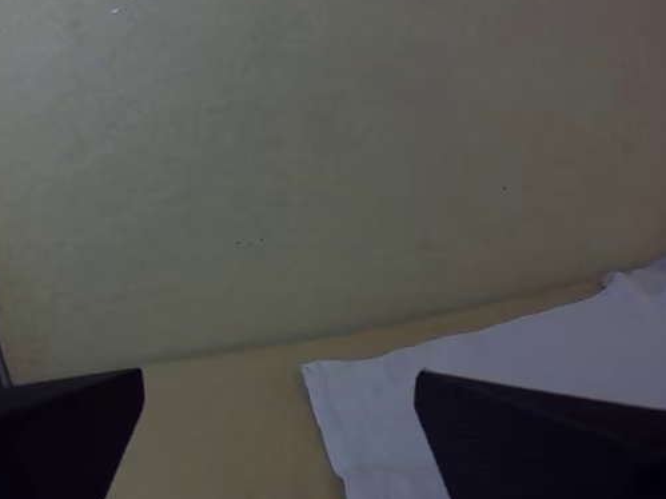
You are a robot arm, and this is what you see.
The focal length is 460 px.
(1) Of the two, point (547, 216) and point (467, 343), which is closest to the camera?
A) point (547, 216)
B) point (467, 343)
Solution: B)
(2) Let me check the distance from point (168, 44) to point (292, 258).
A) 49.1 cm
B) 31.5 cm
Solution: B)
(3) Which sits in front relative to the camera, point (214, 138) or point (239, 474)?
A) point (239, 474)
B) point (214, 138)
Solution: A)
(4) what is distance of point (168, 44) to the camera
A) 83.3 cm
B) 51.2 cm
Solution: B)
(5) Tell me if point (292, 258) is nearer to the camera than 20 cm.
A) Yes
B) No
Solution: B)
